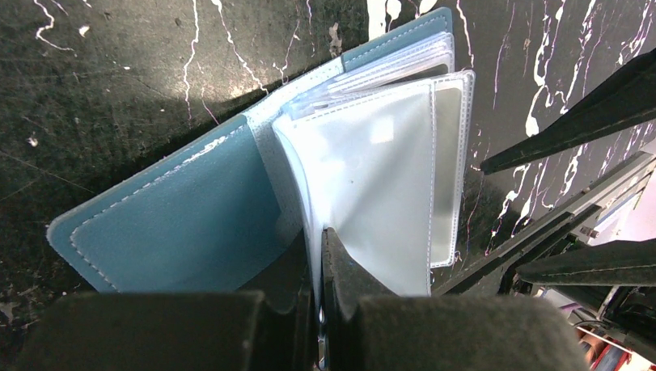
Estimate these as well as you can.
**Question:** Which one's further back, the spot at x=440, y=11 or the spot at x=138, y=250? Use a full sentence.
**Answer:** In this photo, of the spot at x=440, y=11 and the spot at x=138, y=250, the more distant one is the spot at x=440, y=11.

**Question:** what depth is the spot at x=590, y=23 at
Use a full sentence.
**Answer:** From the lens, the spot at x=590, y=23 is about 9.1 inches away.

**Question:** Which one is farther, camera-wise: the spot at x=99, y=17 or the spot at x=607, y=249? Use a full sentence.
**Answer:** Comparing the spot at x=607, y=249 and the spot at x=99, y=17, the more distant object is the spot at x=607, y=249.

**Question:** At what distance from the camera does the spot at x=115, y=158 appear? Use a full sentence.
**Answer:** The z-distance from the camera to the spot at x=115, y=158 is 3.8 inches.

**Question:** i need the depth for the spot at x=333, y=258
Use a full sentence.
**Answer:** The spot at x=333, y=258 lies at roughly 4.1 inches from the camera.

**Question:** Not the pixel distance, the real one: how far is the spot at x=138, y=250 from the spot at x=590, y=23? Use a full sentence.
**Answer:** The spot at x=138, y=250 and the spot at x=590, y=23 are 11.5 inches apart.

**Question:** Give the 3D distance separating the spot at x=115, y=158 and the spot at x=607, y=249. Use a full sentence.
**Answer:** The vector from the spot at x=115, y=158 to the spot at x=607, y=249 has a length of 6.3 inches.

